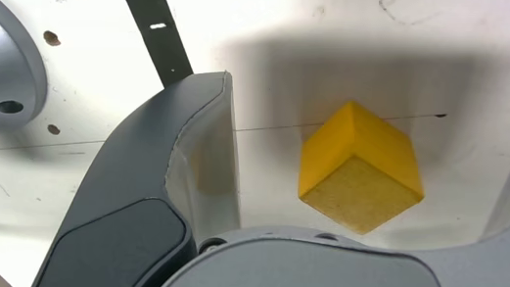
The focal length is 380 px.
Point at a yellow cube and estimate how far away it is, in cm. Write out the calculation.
Position in the image: (359, 173)
Opposite edges: (310, 139), (411, 205)
Size in pixels = √((411 - 310)² + (205 - 139)²) = 121 px
Physical size ≈ 5.7 cm
Distance from the camera = focal length × physical size / size in pixels = 380 × 5.7 / 121 = 17.9 cm
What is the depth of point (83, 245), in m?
0.07
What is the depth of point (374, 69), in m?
0.18
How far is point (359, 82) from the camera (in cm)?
18.3
